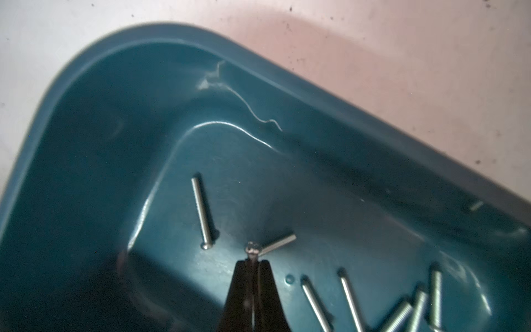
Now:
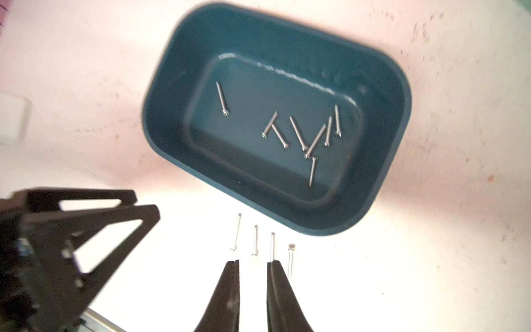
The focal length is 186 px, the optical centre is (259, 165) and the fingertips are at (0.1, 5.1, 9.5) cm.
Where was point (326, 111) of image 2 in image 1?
[411, 273]
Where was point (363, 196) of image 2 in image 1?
out of view
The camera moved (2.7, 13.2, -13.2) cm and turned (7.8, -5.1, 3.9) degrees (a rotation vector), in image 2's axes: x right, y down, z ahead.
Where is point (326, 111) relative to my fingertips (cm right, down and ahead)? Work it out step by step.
Match in image 1: (411, 273)
Lens distortion: small
Corrected for the turn = (411, 273) rotated by (-7.8, 5.1, -3.9) degrees = (468, 308)
Disparity in y = 308 - 111 = 197 px
Pixels from centre = 308 - 165 = 143 px
Depth = (focal length × move down - pixels from centre × move ahead) / disparity = (186 × 13.2 - 143 × (-13.2)) / 197 = (2455.2 - (-1887.6)) / 197 = 4342.8 / 197 = 22.0 cm
Right of the camera ≈ 8.0 cm
Down from the camera ≈ -6.0 cm
Offset = (right, down, depth) - fingertips = (8.0, -6.0, 22.0) - (0.1, 5.1, 9.5) = (7.9, -11.1, 12.5) cm
Would the fingertips close on that exact spot? no
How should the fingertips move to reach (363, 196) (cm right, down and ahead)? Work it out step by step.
Match in image 1: out of view, so can't triangulate
Depth by eye ≈ 16.3 cm
Right of the camera ≈ 9.2 cm
Down from the camera ≈ 2.5 cm
Offset = (right, down, depth) - fingertips = (9.2, 2.5, 16.3) - (0.1, 5.1, 9.5) = (9.1, -2.6, 6.8) cm
Would the fingertips close on that exact spot? no
